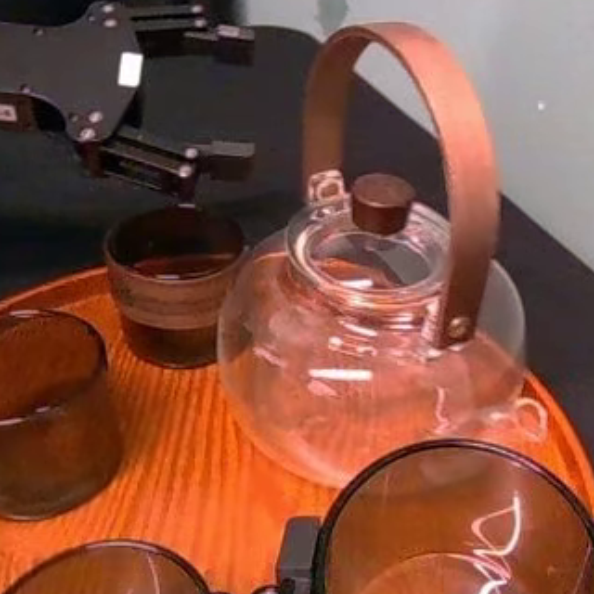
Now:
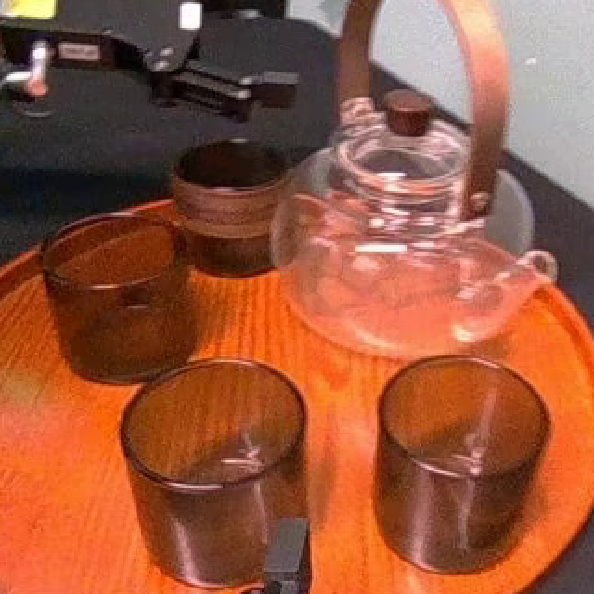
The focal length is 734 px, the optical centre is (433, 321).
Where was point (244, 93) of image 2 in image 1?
[187, 168]
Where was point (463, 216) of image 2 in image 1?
[439, 342]
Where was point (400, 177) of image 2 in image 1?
[366, 286]
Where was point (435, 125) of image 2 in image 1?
[416, 210]
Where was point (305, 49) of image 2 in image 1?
[297, 67]
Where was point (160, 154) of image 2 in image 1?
[118, 198]
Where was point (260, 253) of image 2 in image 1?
[208, 344]
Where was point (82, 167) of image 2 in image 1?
[27, 213]
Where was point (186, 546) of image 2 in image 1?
out of view
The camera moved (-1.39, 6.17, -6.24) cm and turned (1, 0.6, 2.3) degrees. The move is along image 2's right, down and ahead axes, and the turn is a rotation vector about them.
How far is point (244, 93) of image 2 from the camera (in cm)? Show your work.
Match in image 1: (187, 168)
Lens distortion: small
Without the rotation = (187, 168) rotated by (-1, -0.6, -2.3) degrees = (174, 191)
Parallax in y = 191 − 93 = 98 px
Pixels from centre = 191 − 321 = -130 px
Depth = (focal length × move down − pixels from centre × move ahead) ÷ parallax = (734 × 6.17 − (-130) × (-6.24)) ÷ 98 = (4528.78 − 811.2) ÷ 98 = 3717.58 ÷ 98 = 37.9 cm
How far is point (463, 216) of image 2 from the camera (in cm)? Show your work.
Match in image 1: (439, 342)
Lens distortion: small
Without the rotation = (439, 342) rotated by (-1, -0.6, -2.3) degrees = (432, 355)
Parallax in y = 355 − 216 = 139 px
Pixels from centre = 355 − 321 = 34 px
Depth = (focal length × move down − pixels from centre × move ahead) ÷ parallax = (734 × 6.17 − 34 × (-6.24)) ÷ 139 = (4528.78 − (-212.16)) ÷ 139 = 4740.94 ÷ 139 = 34.1 cm
